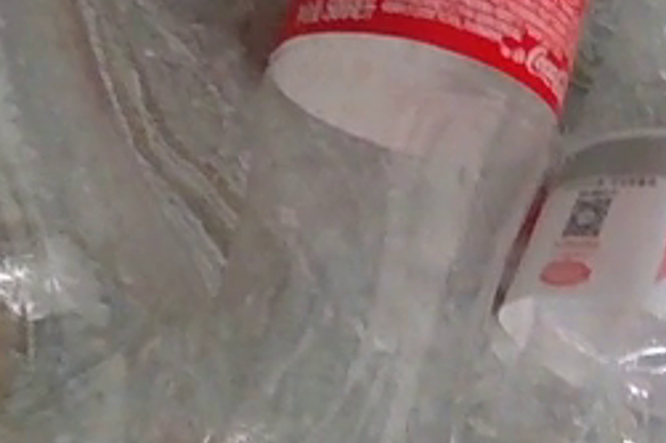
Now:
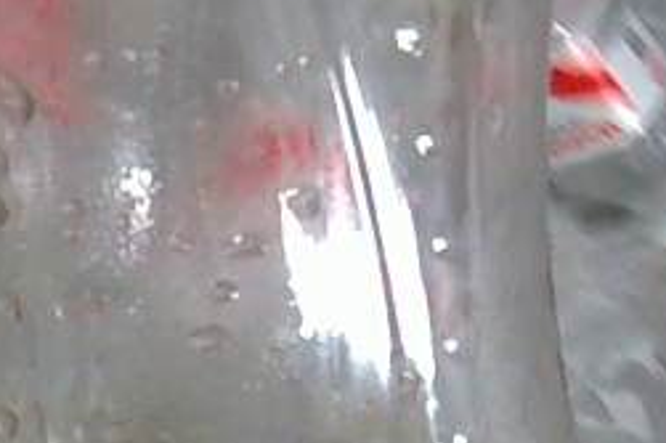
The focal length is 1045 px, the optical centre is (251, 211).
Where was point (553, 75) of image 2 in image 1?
out of view
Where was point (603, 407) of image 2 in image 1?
out of view
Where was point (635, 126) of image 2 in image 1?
out of view
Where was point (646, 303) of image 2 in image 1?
out of view
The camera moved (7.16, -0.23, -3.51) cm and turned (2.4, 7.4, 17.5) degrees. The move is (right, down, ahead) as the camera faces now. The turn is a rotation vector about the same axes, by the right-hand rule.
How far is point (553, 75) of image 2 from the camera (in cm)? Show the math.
Match in image 1: out of view, so can't triangulate
Depth ~ 40.2 cm
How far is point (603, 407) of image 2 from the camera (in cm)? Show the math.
Match in image 1: out of view, so can't triangulate
Depth ~ 44.3 cm
